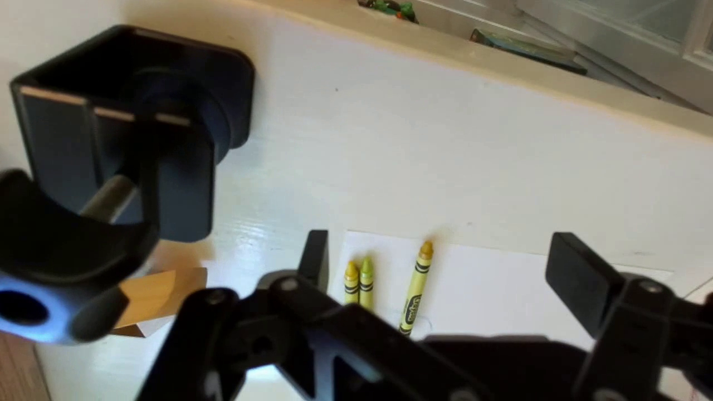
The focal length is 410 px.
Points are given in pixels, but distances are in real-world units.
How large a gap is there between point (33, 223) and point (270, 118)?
0.115 meters

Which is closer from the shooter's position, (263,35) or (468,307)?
(263,35)

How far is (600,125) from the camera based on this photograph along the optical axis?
0.654ft

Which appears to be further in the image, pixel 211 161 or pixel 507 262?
pixel 507 262

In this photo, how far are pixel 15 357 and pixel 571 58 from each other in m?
0.924

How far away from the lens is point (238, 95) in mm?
175

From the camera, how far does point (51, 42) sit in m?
0.166

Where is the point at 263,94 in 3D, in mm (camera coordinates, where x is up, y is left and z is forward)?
(48, 43, 184)

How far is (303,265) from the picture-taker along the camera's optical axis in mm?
128

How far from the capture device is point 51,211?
0.306ft

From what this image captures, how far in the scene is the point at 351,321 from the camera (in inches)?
3.62

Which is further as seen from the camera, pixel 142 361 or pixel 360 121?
pixel 142 361

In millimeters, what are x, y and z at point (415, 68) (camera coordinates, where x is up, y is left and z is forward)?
(59, -25, 180)

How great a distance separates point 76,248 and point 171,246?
0.501 feet

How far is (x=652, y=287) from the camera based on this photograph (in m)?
0.114

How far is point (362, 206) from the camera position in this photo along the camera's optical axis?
225 millimetres

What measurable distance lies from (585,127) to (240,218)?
0.602 feet
